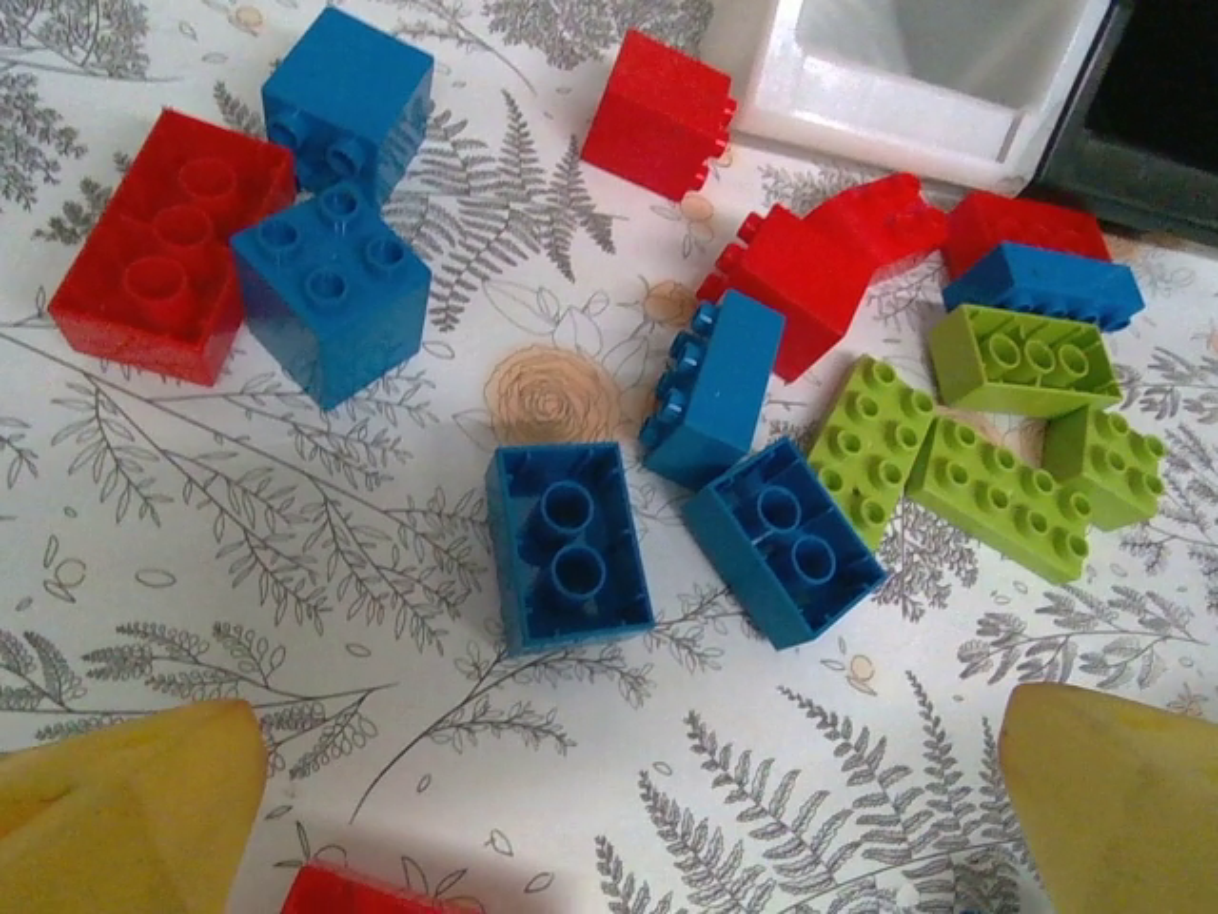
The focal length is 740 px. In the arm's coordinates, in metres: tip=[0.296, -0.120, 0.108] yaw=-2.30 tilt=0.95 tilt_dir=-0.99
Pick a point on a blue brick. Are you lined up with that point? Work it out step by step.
Blue brick: at (767, 524)
Where the gripper would land if lowered vertically: (497, 770)
Error right in the picture: about 0.065 m
Error up in the picture: about 0.059 m
Picture right, in the arm's axes = (cos(yaw), sin(yaw)) = (cos(-2.30), sin(-2.30)) = (-0.666, -0.746)
Picture up, in the arm's axes = (-sin(yaw), cos(yaw)) = (0.746, -0.666)
Move = error right * picture right + error up * picture up = 0.065 * (-0.666, -0.746) + 0.059 * (0.746, -0.666) = (0.001, -0.088) m
New position = tip + move = (0.296, -0.120) + (0.001, -0.088) = (0.297, -0.208) m
Length of the move = sqrt(0.001^2 + (-0.088)^2) = 0.088 m
Lined up (within 0.02 m)? 0.088 >= 0.02, so no
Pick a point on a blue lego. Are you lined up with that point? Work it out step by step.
Blue lego: at (335, 286)
Where the gripper would land if lowered vertically: (497, 770)
Error right in the picture: about -0.049 m
Error up in the picture: about 0.097 m
Picture right, in the arm's axes = (cos(yaw), sin(yaw)) = (cos(-2.30), sin(-2.30)) = (-0.666, -0.746)
Picture up, in the arm's axes = (-sin(yaw), cos(yaw)) = (0.746, -0.666)
Move = error right * picture right + error up * picture up = -0.049 * (-0.666, -0.746) + 0.097 * (0.746, -0.666) = (0.105, -0.028) m
New position = tip + move = (0.296, -0.120) + (0.105, -0.028) = (0.401, -0.148) m
Length of the move = sqrt(0.105^2 + (-0.028)^2) = 0.109 m
Lined up (within 0.02 m)? 0.109 >= 0.02, so no
